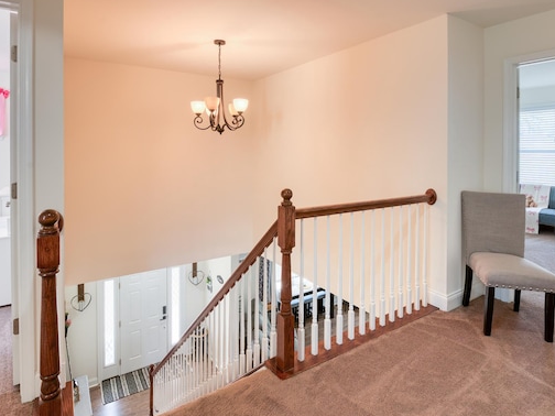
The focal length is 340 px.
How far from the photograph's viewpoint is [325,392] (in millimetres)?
1897

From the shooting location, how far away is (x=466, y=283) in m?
2.96

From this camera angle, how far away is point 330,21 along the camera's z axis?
2877mm

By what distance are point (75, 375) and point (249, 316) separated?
17.0 feet

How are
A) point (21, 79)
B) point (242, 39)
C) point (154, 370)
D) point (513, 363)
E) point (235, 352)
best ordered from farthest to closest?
1. point (154, 370)
2. point (242, 39)
3. point (235, 352)
4. point (513, 363)
5. point (21, 79)

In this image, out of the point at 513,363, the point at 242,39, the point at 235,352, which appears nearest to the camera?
the point at 513,363

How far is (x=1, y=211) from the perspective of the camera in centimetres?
405

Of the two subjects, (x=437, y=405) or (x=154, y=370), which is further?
(x=154, y=370)

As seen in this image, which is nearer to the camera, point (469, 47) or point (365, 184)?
point (469, 47)

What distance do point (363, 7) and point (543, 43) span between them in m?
1.53

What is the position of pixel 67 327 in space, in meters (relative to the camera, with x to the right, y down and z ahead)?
(-3.70, 2.10, 5.86)

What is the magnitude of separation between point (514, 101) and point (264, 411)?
3.18m

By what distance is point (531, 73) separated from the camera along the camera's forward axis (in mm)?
5372

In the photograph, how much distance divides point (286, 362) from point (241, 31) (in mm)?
2816

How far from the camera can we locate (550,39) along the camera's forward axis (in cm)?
275

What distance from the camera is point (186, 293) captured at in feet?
23.0

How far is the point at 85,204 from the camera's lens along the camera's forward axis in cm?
408

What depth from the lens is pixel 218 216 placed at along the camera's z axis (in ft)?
16.7

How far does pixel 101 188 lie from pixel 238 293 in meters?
2.37

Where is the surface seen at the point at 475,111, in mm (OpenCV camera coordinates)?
(1758, -861, 3018)

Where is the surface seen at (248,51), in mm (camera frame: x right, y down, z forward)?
(-325, -1730, 3657)

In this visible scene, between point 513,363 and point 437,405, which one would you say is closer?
point 437,405

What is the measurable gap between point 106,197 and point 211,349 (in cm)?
236
